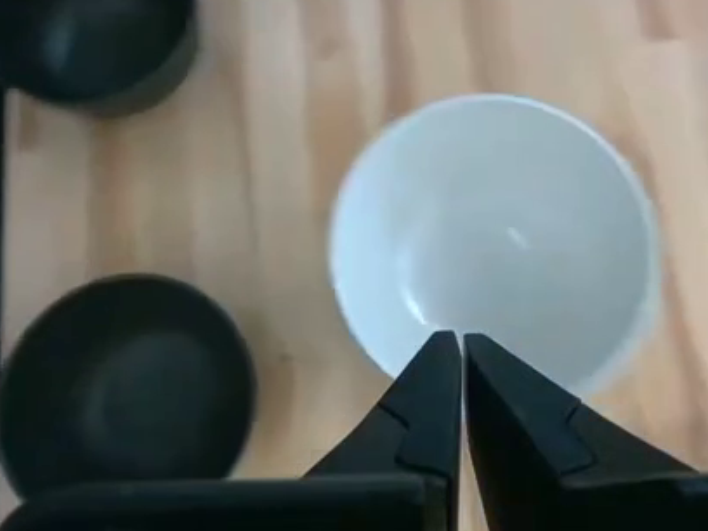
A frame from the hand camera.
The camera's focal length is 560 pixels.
Which object has the greater depth, the white bowl located at (x=495, y=243) or the spot at pixel (x=276, y=155)?
spot at pixel (x=276, y=155)

Is the spot at pixel (x=157, y=13) nearer than 95 cm to the camera or not? Write 1 for yes and 0 for no.
1

Need depth of the spot at pixel (x=162, y=51) from the camera. [cm] Number only.
43.9

Is the spot at pixel (x=705, y=56) further back in the scene than the spot at pixel (x=557, y=453)? Write 1 for yes and 0 for no.
1

Report the depth value at the spot at pixel (x=131, y=231). [cm] Number only.
43.9

